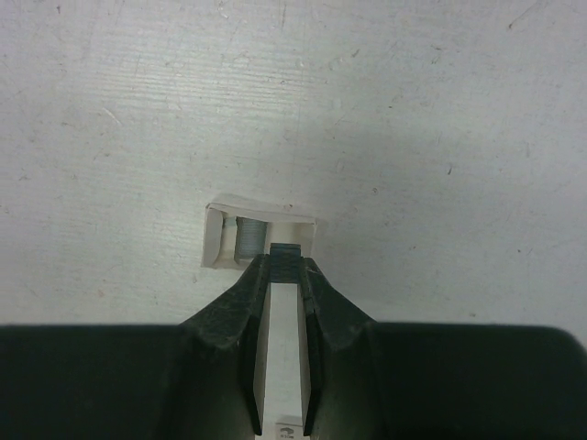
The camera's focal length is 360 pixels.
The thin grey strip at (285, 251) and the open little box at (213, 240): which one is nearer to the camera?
the thin grey strip
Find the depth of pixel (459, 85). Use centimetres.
16.7 cm
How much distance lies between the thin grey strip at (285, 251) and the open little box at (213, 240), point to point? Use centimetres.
4.9 cm
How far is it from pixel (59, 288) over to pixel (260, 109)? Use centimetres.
14.0 cm
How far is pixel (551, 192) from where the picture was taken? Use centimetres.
17.9 cm
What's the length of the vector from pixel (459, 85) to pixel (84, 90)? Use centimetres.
17.4 cm
